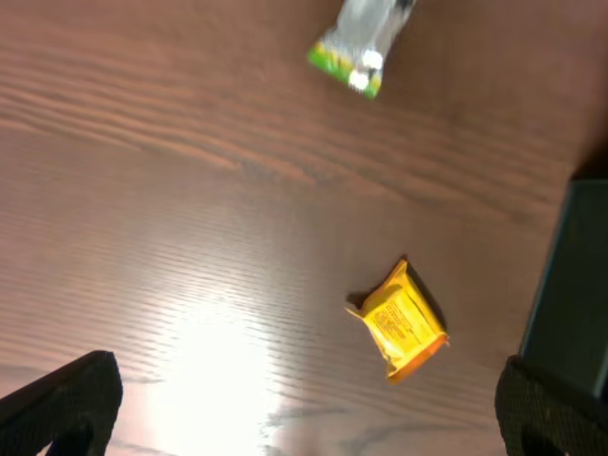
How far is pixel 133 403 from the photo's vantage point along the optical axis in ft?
1.121

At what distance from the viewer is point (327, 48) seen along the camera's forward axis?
11.50 inches

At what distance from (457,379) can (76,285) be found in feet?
1.065

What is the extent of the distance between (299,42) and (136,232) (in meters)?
0.194

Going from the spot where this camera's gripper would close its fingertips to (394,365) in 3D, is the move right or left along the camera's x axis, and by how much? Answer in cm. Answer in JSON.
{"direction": "right", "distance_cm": 7.1}

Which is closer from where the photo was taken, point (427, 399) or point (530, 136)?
point (530, 136)

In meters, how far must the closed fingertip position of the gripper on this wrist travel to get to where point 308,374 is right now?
0.263

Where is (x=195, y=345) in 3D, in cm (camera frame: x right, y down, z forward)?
(-8.9, 9.6, 33.7)

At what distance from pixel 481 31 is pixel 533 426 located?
31.6cm

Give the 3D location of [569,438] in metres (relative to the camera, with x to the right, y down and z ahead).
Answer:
(0.045, 0.036, 0.069)

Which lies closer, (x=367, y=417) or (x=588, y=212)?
(x=588, y=212)

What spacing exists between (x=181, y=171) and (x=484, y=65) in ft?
0.818

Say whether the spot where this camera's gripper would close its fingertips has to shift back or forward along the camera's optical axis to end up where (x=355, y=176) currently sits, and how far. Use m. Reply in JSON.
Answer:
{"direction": "forward", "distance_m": 0.229}

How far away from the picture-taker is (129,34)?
30.7cm

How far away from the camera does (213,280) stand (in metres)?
0.331

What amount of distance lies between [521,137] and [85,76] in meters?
0.341

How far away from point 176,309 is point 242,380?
81 mm

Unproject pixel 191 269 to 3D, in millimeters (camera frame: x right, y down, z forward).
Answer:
(-90, 33, 330)

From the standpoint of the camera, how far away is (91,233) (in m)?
0.324

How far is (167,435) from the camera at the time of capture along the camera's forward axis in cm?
34.6

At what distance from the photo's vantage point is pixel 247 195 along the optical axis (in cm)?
32.4

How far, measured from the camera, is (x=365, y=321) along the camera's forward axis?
31.0cm

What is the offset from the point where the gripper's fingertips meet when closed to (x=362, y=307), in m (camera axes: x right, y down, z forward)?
(0.047, 0.029, 0.233)

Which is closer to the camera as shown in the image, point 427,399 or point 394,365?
point 394,365

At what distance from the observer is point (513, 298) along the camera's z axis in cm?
34.1
